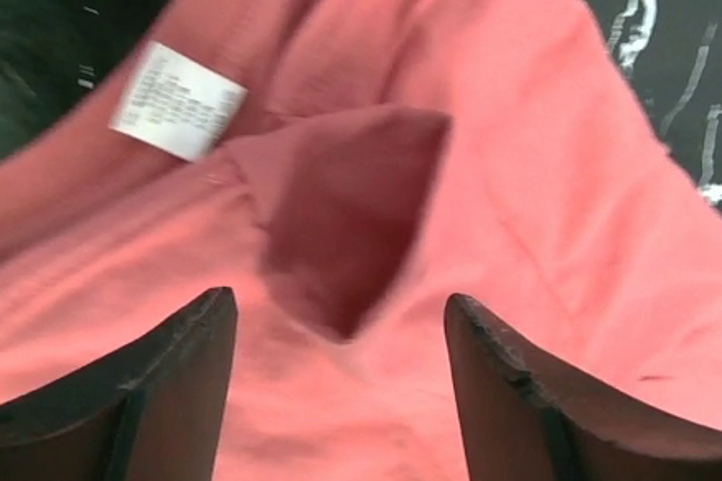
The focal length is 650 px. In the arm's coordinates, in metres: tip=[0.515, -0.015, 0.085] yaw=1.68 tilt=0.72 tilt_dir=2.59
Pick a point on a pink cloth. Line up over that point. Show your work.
Pink cloth: at (439, 137)
Where the gripper would land: (260, 243)
Gap right in the picture ≈ 0.056 m
Gap up in the picture ≈ 0.030 m
Picture right, in the arm's axes = (cos(yaw), sin(yaw)) = (cos(1.68), sin(1.68)) = (-0.109, 0.994)
Picture up, in the arm's axes = (-sin(yaw), cos(yaw)) = (-0.994, -0.109)
Move = gap right × picture right + gap up × picture up = 0.056 × (-0.109, 0.994) + 0.030 × (-0.994, -0.109) = (-0.036, 0.052) m
Target = tip + move = (0.515, -0.015) + (-0.036, 0.052) = (0.479, 0.037) m
Length of the move = √((-0.036)² + 0.052²) = 0.063 m
Lined up before moving (within 0.02 m)? 0.063 ≥ 0.02, so no
